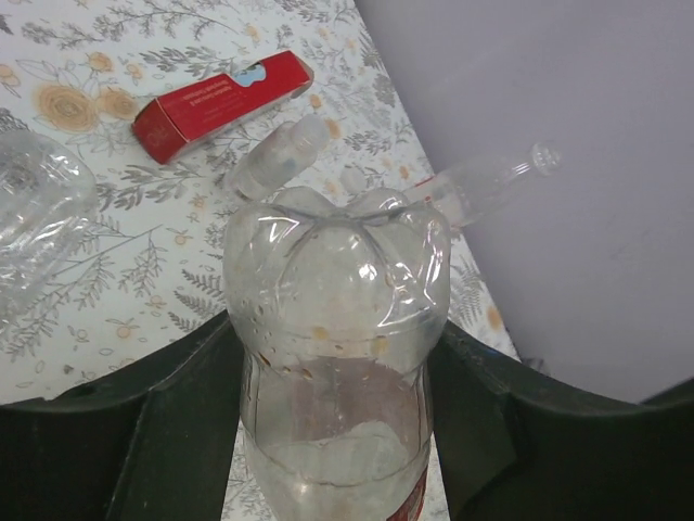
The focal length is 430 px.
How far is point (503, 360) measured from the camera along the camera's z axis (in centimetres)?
9.5

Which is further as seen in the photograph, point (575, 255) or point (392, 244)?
point (575, 255)

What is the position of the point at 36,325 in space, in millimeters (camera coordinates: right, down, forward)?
(-192, 38, 267)

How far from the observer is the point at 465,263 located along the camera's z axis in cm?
67.9

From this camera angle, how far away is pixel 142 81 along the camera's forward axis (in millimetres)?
372

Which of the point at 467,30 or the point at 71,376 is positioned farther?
the point at 467,30

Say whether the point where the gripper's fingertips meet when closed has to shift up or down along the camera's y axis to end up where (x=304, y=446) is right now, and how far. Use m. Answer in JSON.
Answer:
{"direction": "down", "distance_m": 0.032}

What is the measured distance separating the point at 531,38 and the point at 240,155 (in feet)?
1.522

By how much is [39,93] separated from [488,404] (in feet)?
1.217

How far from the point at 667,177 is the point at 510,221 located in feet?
0.697

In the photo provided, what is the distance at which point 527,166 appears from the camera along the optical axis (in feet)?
1.311

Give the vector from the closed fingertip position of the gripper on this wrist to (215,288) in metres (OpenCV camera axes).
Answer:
(-0.103, 0.002, 0.212)

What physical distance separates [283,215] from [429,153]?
2.212 feet

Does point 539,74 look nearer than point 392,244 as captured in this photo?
No

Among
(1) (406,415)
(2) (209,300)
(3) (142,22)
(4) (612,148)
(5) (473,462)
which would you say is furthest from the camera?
(4) (612,148)

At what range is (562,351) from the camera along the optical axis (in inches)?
28.25

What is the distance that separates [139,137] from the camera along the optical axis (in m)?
0.348

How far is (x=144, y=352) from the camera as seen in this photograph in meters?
0.307

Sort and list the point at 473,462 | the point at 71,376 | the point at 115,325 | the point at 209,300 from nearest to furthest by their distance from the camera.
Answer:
the point at 473,462
the point at 71,376
the point at 115,325
the point at 209,300

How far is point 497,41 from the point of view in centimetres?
62.5

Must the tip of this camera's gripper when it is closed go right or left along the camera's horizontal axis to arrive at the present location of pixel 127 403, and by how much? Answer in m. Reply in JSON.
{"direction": "left", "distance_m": 0.033}

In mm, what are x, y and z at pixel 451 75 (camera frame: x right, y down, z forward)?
(181, -302, 677)

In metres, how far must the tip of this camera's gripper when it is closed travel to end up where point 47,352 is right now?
0.221

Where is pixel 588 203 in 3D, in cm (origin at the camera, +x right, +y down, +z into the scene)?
(36.9, -9.0, 62.3)

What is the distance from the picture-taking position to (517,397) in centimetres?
7.2

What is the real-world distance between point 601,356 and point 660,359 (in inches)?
3.07

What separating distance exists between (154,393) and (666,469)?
0.074 meters
